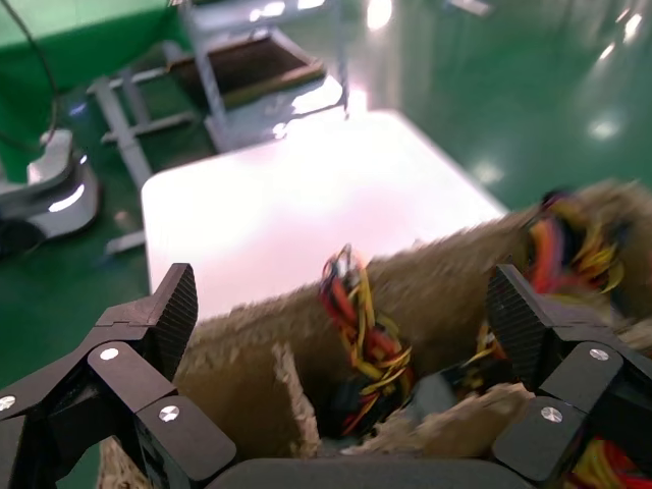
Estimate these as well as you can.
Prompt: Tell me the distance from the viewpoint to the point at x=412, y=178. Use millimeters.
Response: 828

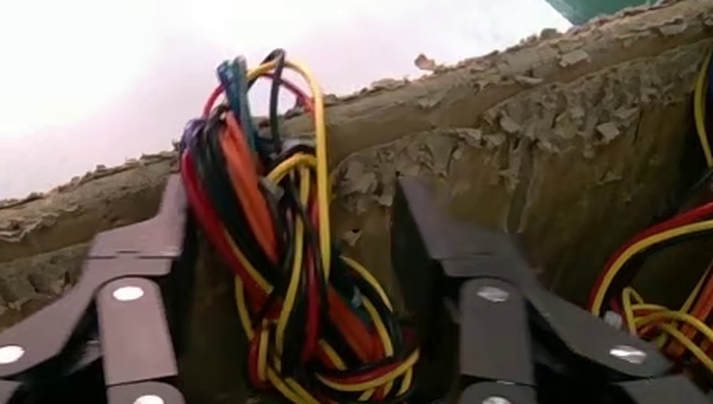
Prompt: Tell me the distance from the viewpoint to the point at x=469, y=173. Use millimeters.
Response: 203

